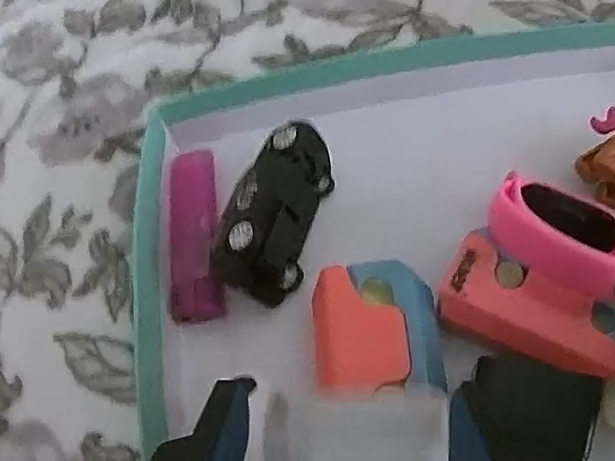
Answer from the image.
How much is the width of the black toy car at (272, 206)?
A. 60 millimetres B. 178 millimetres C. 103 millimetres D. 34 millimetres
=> D
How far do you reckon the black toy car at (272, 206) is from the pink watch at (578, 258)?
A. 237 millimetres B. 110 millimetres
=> B
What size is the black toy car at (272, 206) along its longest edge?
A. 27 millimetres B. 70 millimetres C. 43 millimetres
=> B
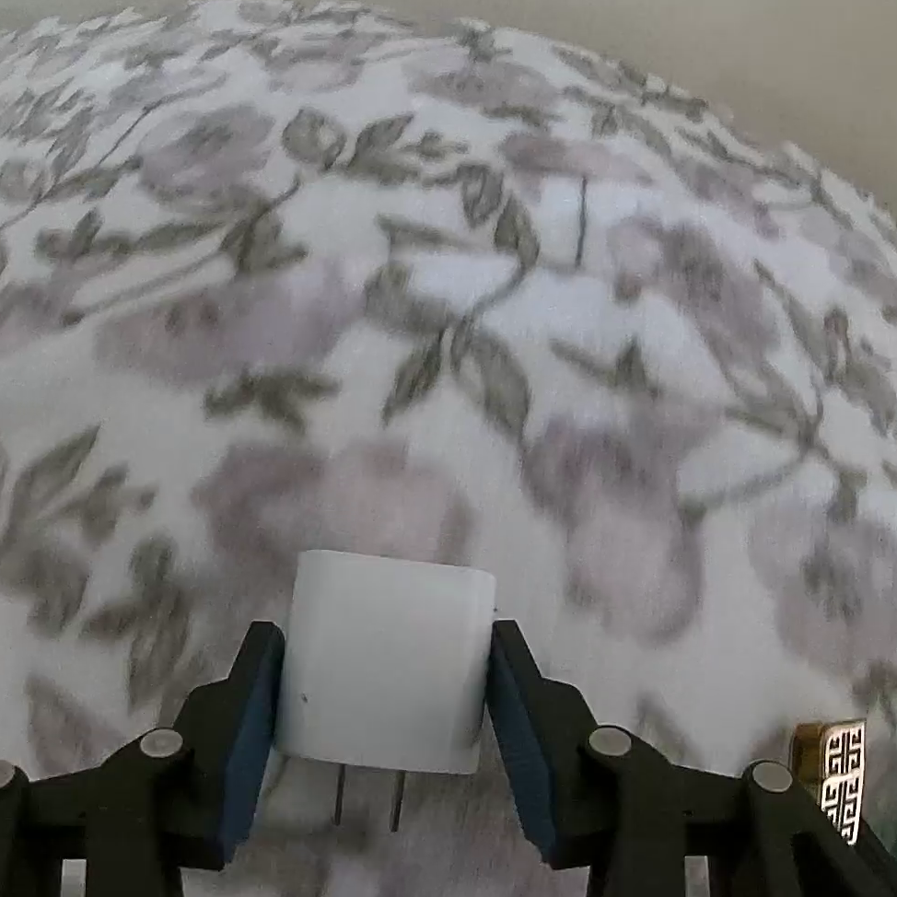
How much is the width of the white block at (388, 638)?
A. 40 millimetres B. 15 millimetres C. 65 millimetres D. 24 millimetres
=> A
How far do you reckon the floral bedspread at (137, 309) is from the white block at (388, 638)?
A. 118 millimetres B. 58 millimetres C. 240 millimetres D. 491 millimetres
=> A
